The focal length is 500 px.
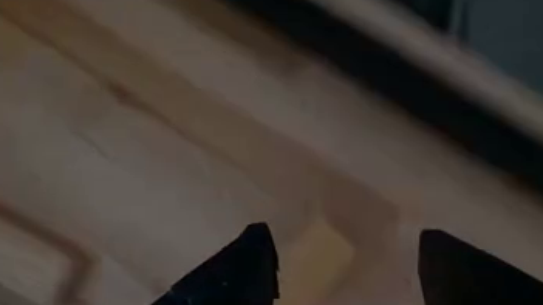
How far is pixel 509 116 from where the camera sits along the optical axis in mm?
226

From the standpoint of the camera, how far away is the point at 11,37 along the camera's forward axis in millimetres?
275

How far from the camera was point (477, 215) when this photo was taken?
23.3 centimetres

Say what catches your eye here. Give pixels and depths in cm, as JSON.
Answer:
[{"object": "pale wooden bar", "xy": [319, 271], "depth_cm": 22.6}, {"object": "dark frame rail", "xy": [455, 112], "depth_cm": 23.4}]

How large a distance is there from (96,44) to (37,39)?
32mm

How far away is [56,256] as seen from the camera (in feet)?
0.83

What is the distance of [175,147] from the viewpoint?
25.6 cm

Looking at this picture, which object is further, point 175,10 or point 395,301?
point 175,10

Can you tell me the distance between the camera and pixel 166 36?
0.869 feet

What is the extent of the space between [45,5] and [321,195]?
0.583 feet

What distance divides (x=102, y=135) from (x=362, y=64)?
5.34 inches

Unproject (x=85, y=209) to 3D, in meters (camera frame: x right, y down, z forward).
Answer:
(-0.092, 0.029, 0.256)

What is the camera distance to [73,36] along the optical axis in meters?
0.27

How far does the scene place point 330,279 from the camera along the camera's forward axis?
225 millimetres

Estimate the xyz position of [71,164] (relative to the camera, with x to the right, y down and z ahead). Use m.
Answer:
(-0.101, 0.006, 0.261)

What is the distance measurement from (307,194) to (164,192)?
0.232 ft
